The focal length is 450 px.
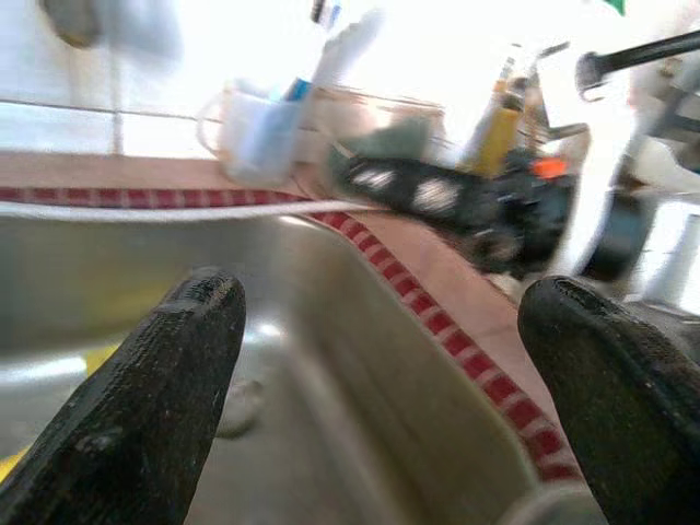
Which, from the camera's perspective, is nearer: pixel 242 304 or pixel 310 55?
pixel 242 304

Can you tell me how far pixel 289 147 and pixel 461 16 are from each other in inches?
7.61

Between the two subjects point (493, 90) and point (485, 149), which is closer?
point (493, 90)

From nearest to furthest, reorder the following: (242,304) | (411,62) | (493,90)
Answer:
1. (242,304)
2. (493,90)
3. (411,62)

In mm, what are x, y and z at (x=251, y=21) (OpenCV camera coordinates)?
(-84, -199, 367)

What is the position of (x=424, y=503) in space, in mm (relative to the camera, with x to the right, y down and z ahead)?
(51, 171, 307)

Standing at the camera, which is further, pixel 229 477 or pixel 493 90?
pixel 493 90

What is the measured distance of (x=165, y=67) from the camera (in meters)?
0.356

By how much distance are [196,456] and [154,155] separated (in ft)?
1.206

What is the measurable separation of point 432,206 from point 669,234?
0.336 feet

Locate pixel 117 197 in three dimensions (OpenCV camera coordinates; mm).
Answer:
(-171, -45, 322)

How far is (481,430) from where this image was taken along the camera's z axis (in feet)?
0.854

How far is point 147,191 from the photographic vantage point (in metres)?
0.337

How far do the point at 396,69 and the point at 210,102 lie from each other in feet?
0.638

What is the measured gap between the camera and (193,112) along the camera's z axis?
38.5 cm

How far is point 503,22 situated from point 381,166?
0.900 feet

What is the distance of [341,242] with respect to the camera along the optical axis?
0.375 metres

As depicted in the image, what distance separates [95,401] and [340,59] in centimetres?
42.2

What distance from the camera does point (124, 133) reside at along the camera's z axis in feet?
1.207

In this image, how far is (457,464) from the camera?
0.277 m

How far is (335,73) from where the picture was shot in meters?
0.429

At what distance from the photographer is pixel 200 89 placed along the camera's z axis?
37.8cm

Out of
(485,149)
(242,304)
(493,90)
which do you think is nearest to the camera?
(242,304)
